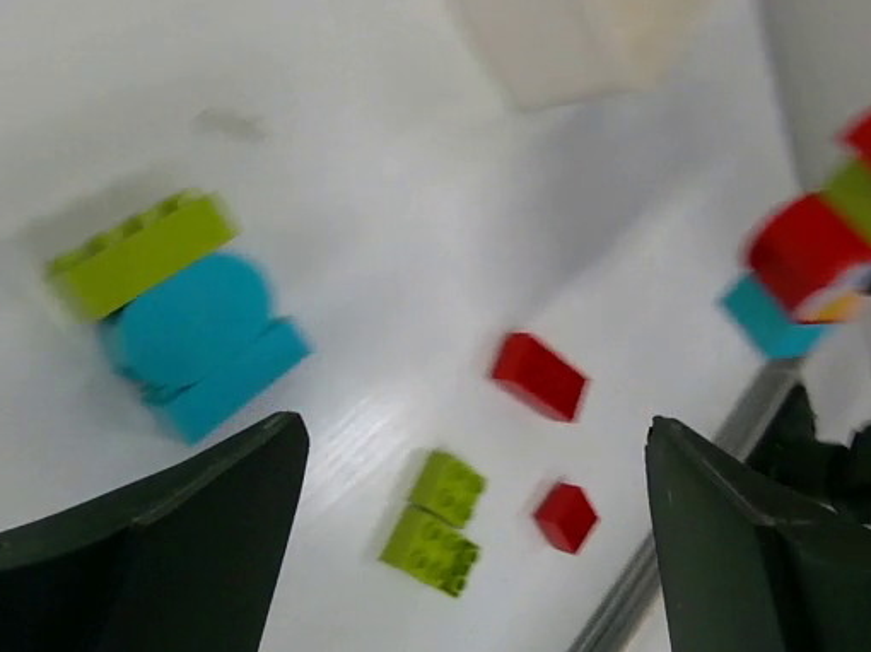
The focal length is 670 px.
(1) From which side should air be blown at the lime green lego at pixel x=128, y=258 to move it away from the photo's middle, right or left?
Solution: right
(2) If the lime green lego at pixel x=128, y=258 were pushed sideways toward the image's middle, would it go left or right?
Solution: right
